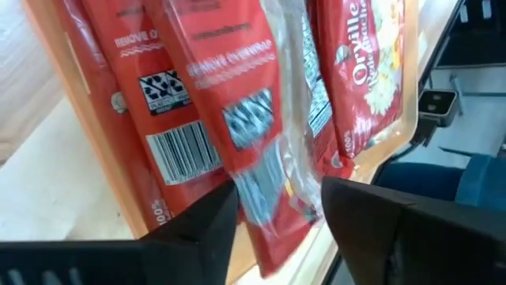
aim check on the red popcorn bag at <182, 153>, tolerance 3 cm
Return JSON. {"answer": false}
